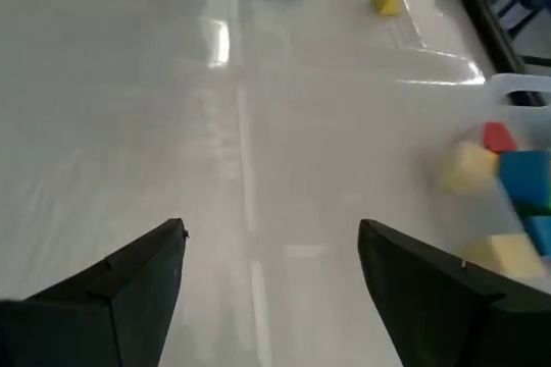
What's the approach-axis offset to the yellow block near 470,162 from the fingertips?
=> 15.4 centimetres.
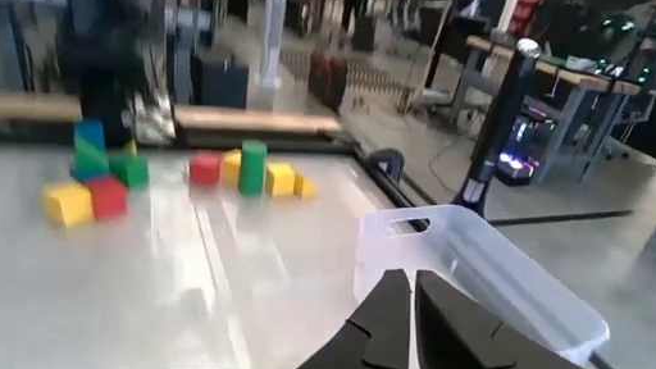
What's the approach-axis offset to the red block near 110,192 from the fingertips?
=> 32.6 centimetres.
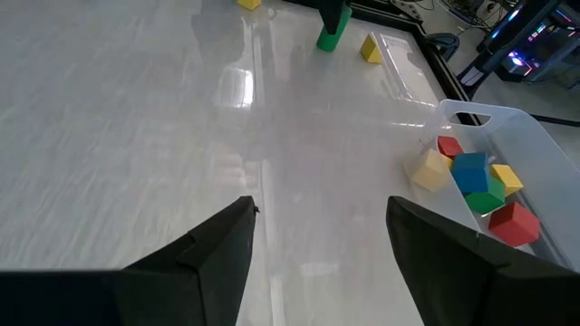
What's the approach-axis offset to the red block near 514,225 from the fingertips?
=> 16.4 centimetres.
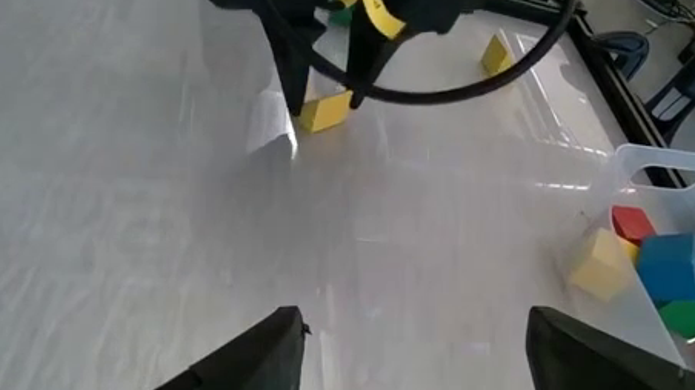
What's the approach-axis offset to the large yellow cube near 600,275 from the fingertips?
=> 19.7 centimetres.
